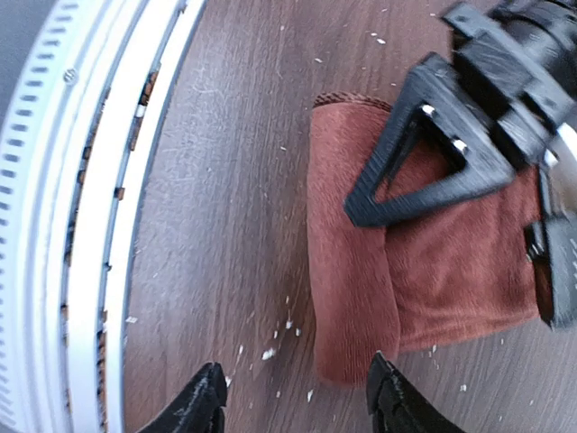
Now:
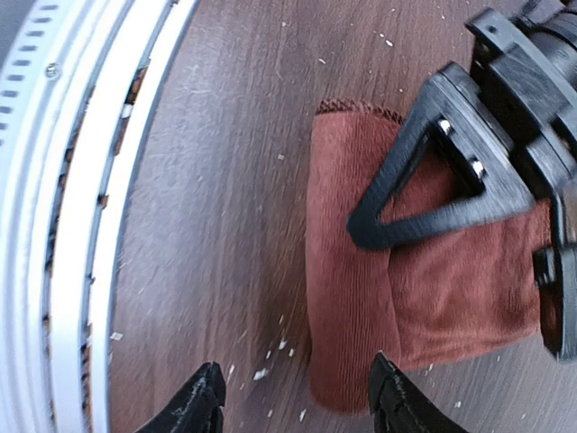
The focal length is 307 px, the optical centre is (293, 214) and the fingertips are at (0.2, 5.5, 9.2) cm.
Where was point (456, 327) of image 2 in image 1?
[456, 306]
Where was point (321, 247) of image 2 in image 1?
[320, 226]
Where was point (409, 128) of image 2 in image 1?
[397, 114]
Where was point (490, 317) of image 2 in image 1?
[490, 298]
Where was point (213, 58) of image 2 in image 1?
[218, 60]
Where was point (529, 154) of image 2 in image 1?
[502, 127]
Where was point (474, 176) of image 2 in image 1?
[457, 153]
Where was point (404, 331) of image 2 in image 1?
[404, 308]
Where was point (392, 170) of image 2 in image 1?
[383, 154]
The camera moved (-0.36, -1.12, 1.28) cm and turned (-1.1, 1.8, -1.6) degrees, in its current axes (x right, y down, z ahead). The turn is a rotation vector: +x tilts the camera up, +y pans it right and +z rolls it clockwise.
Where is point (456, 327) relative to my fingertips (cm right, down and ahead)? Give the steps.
Same point in image 1: (456, 306)
Lens distortion: too large to triangulate
Depth by eye ≈ 16.2 cm
Right of the camera ≈ 10.1 cm
Down from the camera ≈ 7.0 cm
Offset = (right, down, depth) - fingertips = (10.1, 7.0, 16.2) - (0.2, 5.5, 9.2) = (9.9, 1.5, 7.0) cm
Between the fingers? no
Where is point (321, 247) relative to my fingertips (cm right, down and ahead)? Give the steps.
Same point in image 1: (320, 226)
Lens distortion: small
Without the rotation = (320, 226) rotated by (1.1, -1.8, 1.6) degrees = (310, 221)
Shift in y = 221 - 247 = -26 px
Pixels from centre = 221 - 214 = 7 px
Depth = (focal length × move down - pixels from centre × move ahead) / shift = (307 × (-1.12) - 7 × 1.28) / (-26) = (-343.84 - 8.96) / (-26) = -352.8 / (-26) = 13.6 cm
Right of the camera = (x - centre x) × depth / focal length = (321 - 293) × 13.6 / 307 = 1.2 cm
Down from the camera = (y - centre y) × depth / focal length = (247 - 214) × 13.6 / 307 = 1.5 cm
Offset = (right, down, depth) - fingertips = (1.2, 1.5, 13.6) - (0.2, 5.5, 9.2) = (1.0, -4.0, 4.4) cm
Between the fingers? no
